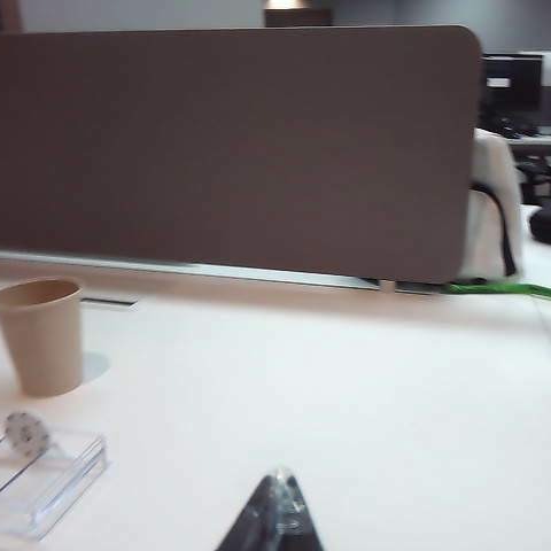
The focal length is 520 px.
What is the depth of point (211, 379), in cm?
50.7
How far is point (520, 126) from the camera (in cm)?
355.1
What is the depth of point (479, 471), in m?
0.390
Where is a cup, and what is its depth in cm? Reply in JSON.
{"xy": [37, 310], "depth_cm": 44.1}
